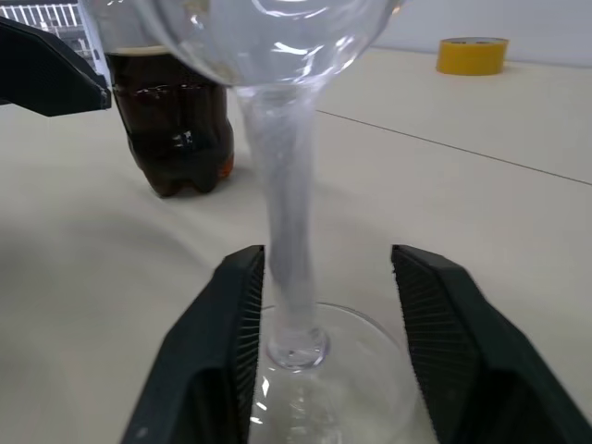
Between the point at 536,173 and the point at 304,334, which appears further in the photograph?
the point at 536,173

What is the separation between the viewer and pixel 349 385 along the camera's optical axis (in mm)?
111

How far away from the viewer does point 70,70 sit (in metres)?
0.12

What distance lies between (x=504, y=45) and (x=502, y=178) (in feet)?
1.15

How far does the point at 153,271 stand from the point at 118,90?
11.2cm

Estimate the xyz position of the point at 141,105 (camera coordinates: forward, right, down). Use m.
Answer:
(0.207, -0.090, -0.071)

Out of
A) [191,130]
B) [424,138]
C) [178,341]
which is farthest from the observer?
[424,138]

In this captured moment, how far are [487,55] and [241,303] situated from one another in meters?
0.54

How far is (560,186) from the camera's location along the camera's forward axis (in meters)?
0.22

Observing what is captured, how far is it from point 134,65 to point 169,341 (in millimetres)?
185

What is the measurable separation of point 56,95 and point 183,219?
0.10m

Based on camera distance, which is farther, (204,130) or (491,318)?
(204,130)

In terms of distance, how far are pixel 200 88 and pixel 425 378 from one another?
0.20m

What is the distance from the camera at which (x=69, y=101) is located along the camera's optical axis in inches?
4.78

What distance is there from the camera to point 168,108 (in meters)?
0.21

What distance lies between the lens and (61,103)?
0.402 ft

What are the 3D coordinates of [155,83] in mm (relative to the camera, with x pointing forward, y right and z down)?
(201, -79, -81)

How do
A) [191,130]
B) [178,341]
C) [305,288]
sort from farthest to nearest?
[191,130] → [305,288] → [178,341]

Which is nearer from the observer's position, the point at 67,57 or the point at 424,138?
the point at 67,57

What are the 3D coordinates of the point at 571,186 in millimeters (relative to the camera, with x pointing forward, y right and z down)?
(215, 167, -25)

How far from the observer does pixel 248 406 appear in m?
0.07

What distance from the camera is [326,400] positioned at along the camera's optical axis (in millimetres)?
109

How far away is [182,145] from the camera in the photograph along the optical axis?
222mm
